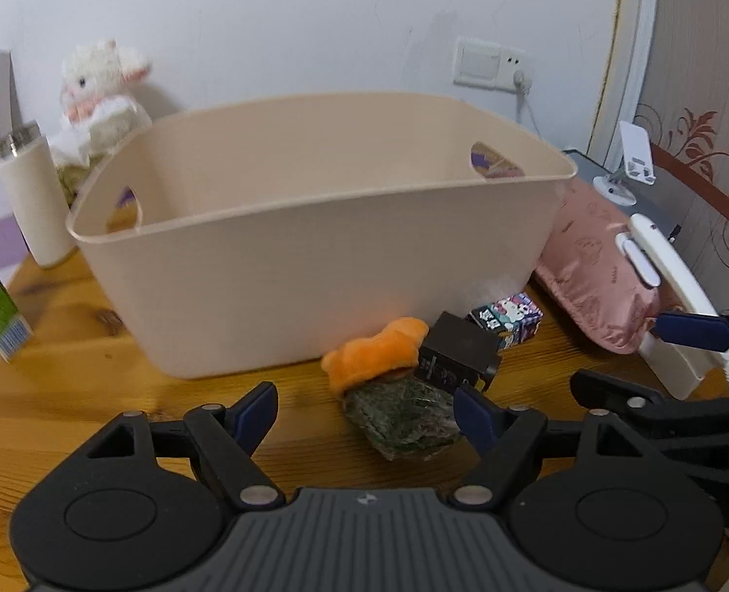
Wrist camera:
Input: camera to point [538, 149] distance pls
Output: The camera is 9.1in from point [538, 149].
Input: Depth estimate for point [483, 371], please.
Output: I'd estimate 7.5in.
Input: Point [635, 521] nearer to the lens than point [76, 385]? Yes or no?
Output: yes
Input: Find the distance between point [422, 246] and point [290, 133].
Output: 8.0in
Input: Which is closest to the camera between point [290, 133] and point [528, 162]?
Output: Point [528, 162] is nearer.
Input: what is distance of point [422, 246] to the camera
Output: About 7.0in.
